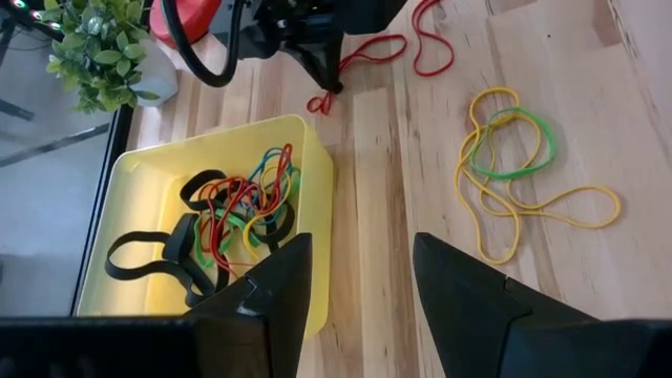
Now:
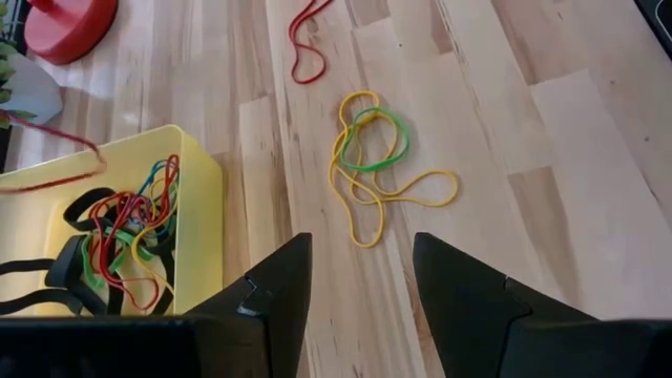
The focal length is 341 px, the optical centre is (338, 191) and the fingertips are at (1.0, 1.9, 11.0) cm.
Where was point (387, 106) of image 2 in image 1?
[530, 107]
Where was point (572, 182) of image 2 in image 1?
out of view
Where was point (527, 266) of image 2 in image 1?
out of view
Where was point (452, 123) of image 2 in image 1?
[615, 131]
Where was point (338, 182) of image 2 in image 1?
[465, 188]
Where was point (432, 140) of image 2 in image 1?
[586, 150]
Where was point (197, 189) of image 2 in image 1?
[309, 181]
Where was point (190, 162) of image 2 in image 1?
[307, 153]
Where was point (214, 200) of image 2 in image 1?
[324, 193]
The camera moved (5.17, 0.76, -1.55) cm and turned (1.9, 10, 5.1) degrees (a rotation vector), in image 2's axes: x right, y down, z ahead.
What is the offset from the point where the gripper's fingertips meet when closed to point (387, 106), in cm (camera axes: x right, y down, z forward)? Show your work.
Same point in image 1: (530, 107)
Lens distortion: small
Without the rotation = (530, 107) rotated by (-1.9, -10, -5.1) degrees = (450, 112)
Disparity in x = 450 - 387 = 63 px
Pixels from centre = 450 - 338 = 112 px
Depth = (focal length * move right - pixels from centre * move ahead) / disparity = (341 * 5.17 - 112 * (-1.55)) / 63 = (1762.97 - (-173.6)) / 63 = 1936.57 / 63 = 30.7 cm
Right of the camera = (x - centre x) * depth / focal length = (387 - 338) * 30.7 / 341 = 4.4 cm
Down from the camera = (y - centre y) * depth / focal length = (106 - 191) * 30.7 / 341 = -7.7 cm
From the fingertips = (right, down, depth) - fingertips = (4.4, -7.7, 30.7) - (1.0, 1.9, 11.0) = (3.4, -9.6, 19.7) cm
If I closed now, would that point be between the fingertips? no
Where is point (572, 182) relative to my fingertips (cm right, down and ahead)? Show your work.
Same point in image 1: out of view, so can't triangulate
Estimated depth ≈ 24.2 cm
Right of the camera ≈ 16.8 cm
Down from the camera ≈ -0.7 cm
From the fingertips = (right, down, depth) - fingertips = (16.8, -0.7, 24.2) - (1.0, 1.9, 11.0) = (15.8, -2.6, 13.2) cm
If I closed now, would that point be between the fingertips? no
